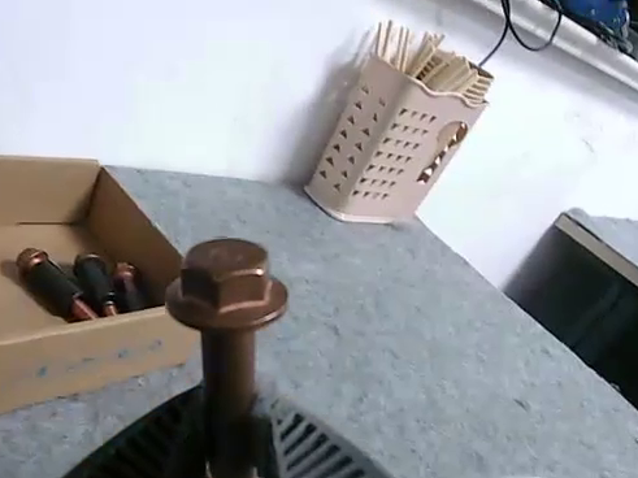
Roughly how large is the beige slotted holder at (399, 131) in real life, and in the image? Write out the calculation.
Real span ~ 15.1 cm
Edge pixels: (359, 221), (424, 87)
Apparent span = sqrt((424 - 359)**2 + (221 - 87)**2) = 149 px
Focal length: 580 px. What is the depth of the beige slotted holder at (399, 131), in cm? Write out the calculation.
Distance = focal length * real span / apparent span = 580 * 15.1 / 149 = 58.8 cm
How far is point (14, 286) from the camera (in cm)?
35.2
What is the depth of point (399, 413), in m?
0.403
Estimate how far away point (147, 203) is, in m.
0.501
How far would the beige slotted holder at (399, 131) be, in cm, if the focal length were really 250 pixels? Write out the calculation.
Distance = focal length * real span / apparent span = 250 * 15.1 / 149 = 25.3 cm
